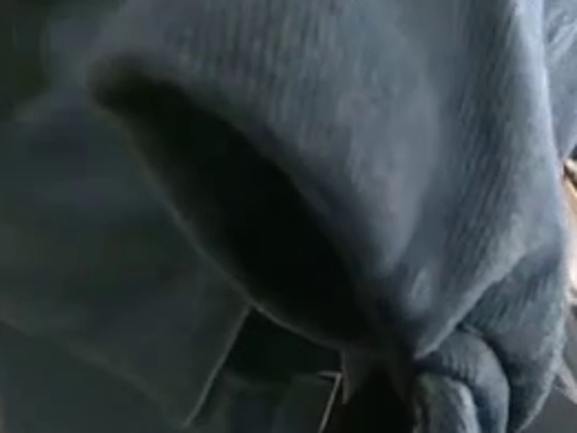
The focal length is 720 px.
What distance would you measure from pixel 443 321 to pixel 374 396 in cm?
1.2

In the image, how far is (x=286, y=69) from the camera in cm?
7.4

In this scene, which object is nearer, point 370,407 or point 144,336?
point 370,407

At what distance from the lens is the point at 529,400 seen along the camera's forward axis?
74 millimetres

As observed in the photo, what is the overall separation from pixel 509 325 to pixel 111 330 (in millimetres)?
91

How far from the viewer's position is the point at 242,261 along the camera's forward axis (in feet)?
0.307

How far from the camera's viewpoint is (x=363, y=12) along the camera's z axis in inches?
3.00

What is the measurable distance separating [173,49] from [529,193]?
0.136 feet

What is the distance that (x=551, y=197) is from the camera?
0.264 feet

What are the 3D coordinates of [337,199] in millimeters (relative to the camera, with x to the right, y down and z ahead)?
(5, -2, 76)

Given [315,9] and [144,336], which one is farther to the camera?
[144,336]

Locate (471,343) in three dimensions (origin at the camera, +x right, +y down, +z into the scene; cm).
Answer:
(2.0, 1.4, 7.7)

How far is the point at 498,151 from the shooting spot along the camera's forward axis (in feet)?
0.258

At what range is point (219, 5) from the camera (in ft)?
0.244

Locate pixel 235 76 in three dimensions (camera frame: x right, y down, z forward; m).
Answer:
(-0.005, -0.014, 0.073)

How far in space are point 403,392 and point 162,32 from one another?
4.6 cm

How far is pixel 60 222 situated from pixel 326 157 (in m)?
0.083

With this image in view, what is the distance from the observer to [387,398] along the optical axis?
0.079m

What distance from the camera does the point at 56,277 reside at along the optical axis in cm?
14.6

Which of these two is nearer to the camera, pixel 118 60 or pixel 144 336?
pixel 118 60

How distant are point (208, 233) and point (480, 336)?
0.037 m
